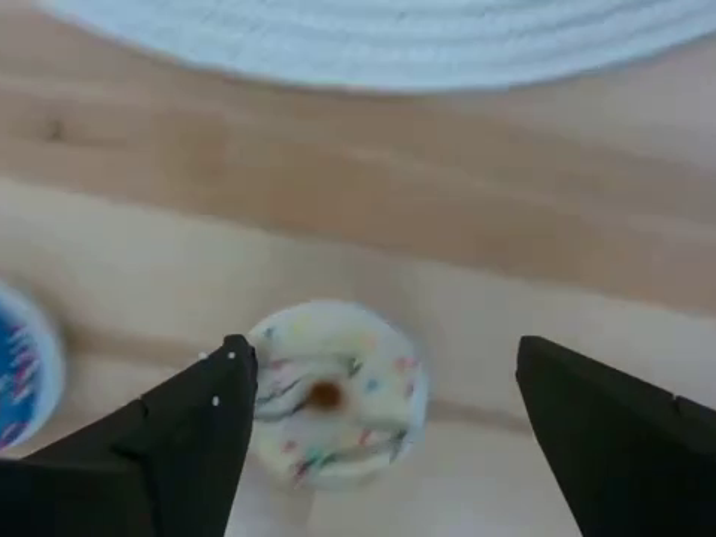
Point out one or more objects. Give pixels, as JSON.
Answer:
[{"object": "tiny cream donut", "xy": [334, 391]}]

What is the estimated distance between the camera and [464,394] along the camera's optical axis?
0.132 m

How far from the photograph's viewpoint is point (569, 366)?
8.9 centimetres

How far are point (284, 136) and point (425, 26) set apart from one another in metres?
0.039

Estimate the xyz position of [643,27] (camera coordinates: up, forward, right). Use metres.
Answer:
(0.051, 0.105, 0.061)

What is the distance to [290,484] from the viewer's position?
0.140 m

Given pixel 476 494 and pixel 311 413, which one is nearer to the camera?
pixel 311 413

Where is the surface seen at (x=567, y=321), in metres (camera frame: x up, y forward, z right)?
(-0.014, 0.127, 0.054)

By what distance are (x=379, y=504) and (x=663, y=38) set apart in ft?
0.453

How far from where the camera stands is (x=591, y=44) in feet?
0.347

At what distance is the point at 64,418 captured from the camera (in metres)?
0.133

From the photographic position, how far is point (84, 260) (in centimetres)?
12.1

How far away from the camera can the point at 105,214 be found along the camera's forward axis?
0.117 meters

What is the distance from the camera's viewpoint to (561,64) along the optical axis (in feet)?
0.352

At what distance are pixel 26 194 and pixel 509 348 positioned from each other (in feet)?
0.420

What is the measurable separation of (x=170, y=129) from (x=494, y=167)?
3.01 inches

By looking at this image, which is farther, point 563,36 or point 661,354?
point 661,354

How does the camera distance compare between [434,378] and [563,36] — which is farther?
[434,378]
